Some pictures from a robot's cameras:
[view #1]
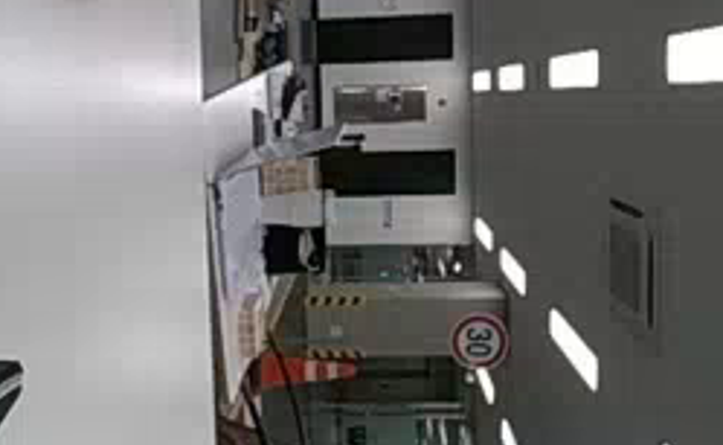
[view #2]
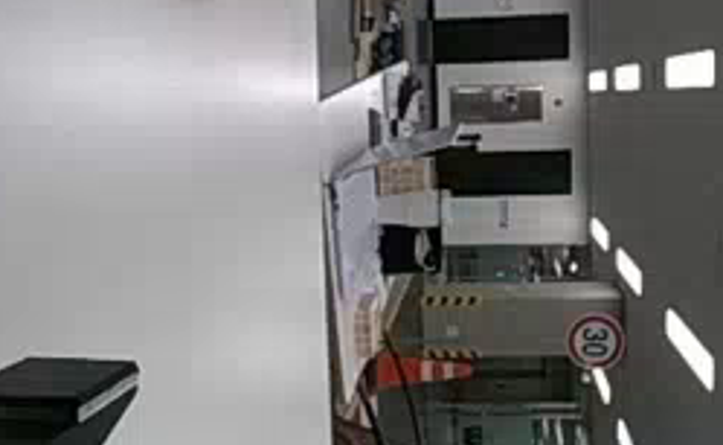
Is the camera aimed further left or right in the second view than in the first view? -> Left.
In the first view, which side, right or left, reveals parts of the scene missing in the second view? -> Right.
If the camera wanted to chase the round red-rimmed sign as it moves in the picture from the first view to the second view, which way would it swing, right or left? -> Right.
